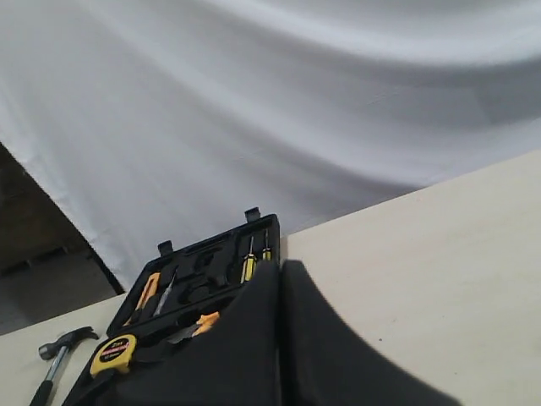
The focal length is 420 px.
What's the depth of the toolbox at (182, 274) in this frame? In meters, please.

about 0.722 m

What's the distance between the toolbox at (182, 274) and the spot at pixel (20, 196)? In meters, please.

about 3.380 m

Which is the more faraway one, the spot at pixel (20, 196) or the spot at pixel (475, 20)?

the spot at pixel (20, 196)

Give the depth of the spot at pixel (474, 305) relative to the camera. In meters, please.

about 0.412 m

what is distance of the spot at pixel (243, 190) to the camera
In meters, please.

about 0.987 m

